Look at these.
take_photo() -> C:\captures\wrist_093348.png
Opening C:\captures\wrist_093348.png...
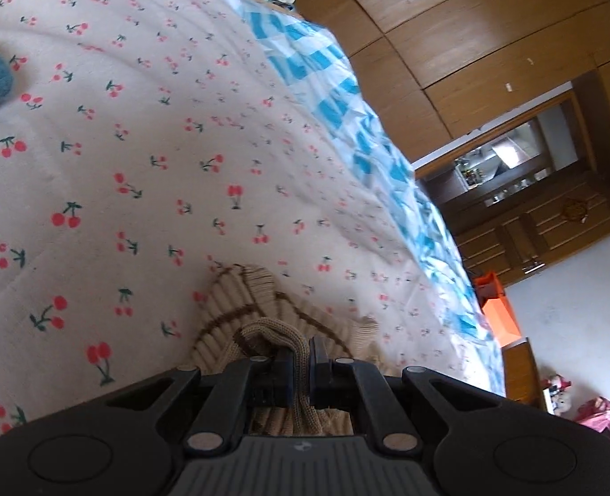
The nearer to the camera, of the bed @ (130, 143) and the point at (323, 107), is the bed @ (130, 143).
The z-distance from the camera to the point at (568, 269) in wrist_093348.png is 196.7 centimeters.
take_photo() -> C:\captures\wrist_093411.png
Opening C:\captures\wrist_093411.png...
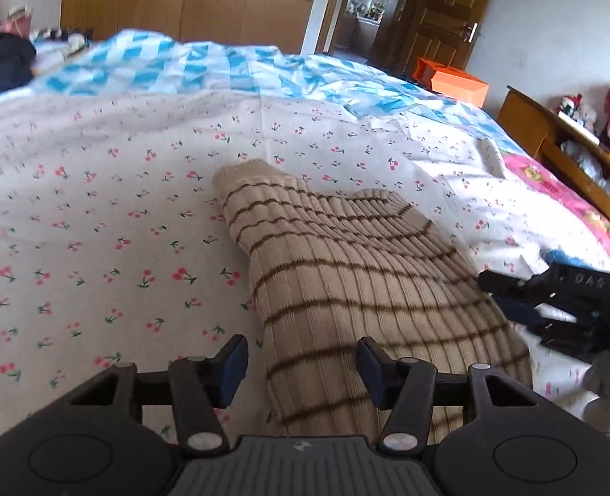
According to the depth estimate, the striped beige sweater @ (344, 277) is 19.3 centimeters from the camera.
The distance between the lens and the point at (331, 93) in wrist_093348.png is 67.0 centimeters.
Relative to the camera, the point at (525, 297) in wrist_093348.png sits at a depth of 211.1 centimeters.
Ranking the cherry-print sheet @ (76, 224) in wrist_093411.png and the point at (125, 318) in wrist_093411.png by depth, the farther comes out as the cherry-print sheet @ (76, 224) in wrist_093411.png.
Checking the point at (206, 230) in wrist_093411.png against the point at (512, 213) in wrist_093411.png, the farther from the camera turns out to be the point at (512, 213) in wrist_093411.png.
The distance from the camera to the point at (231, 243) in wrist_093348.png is 21.6 centimeters.
